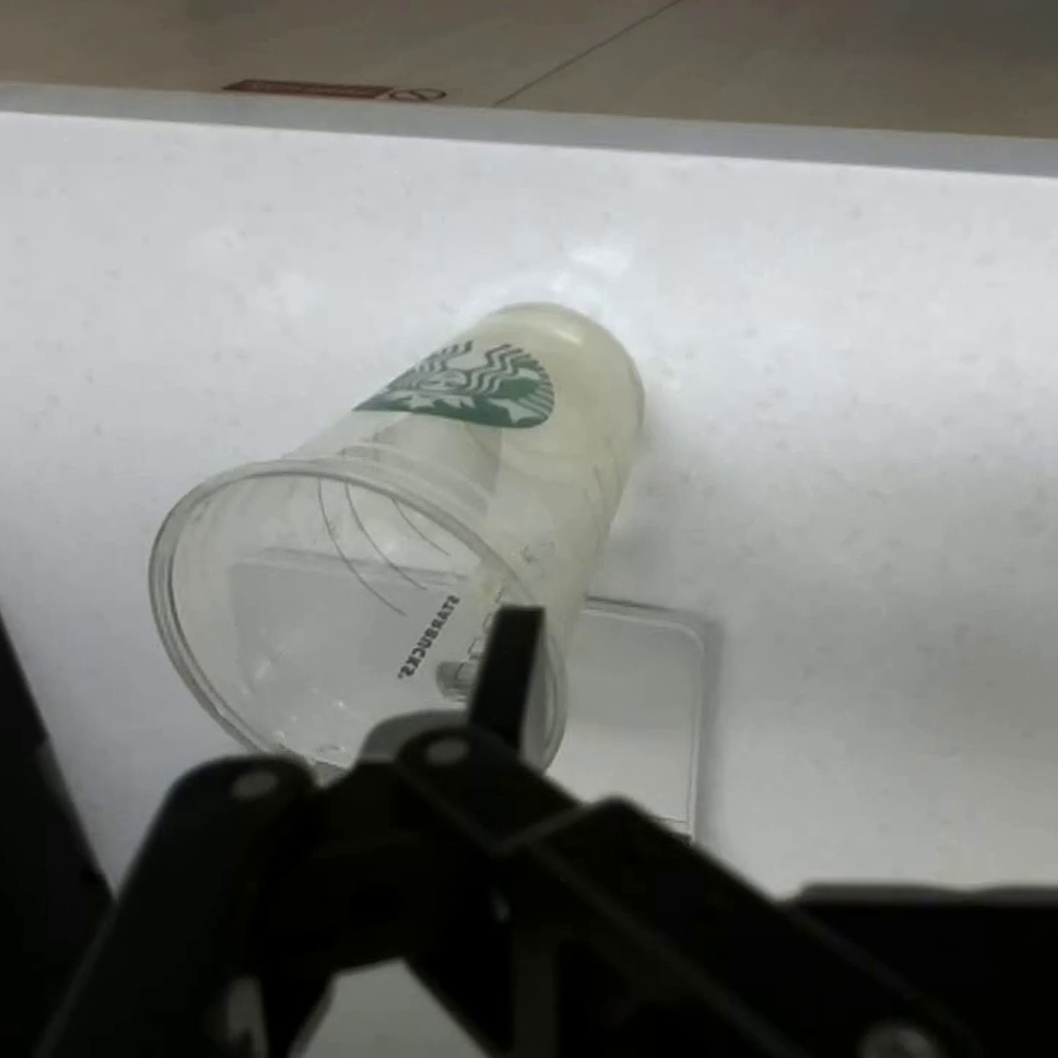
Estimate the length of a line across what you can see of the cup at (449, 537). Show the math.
Physical size ≈ 9.3 cm
Endpoints: (213, 478), (589, 573)
Apparent size = √((589 - 213)² + (573 - 478)²) = 388 px
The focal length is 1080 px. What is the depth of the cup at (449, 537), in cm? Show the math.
Depth = focal length · physical size / apparent size = 1080 · 9.3 / 388 = 25.9 cm
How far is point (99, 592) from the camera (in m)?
0.45
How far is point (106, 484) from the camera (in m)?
0.42
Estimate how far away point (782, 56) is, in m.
0.53
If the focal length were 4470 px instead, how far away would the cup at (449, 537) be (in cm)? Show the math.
Depth = focal length · physical size / apparent size = 4470 · 9.3 / 388 = 107.1 cm
